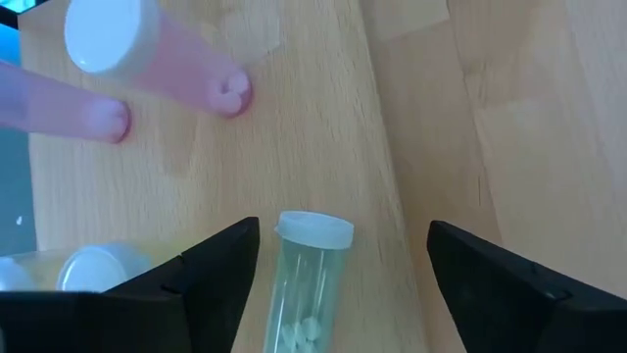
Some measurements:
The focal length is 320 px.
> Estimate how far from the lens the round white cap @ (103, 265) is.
7.9 cm
